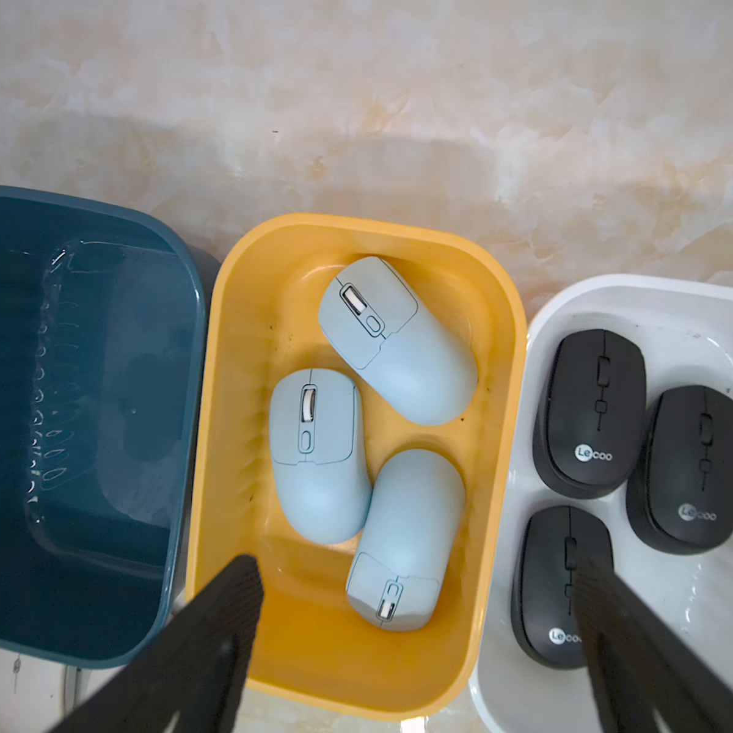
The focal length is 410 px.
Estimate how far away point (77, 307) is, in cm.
27.8
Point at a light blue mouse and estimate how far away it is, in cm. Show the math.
Pixel: (314, 418)
Edges: (273, 461), (364, 451)
Size in the image = √((364 - 273)² + (461 - 451)²) = 92 px
Physical size ≈ 5.5 cm
Depth = focal length × physical size / size in the image = 410 × 5.5 / 92 = 24.5 cm
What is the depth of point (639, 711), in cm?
7.6
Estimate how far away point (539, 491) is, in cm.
26.9
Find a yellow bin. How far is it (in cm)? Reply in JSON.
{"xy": [342, 665], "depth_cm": 24.3}
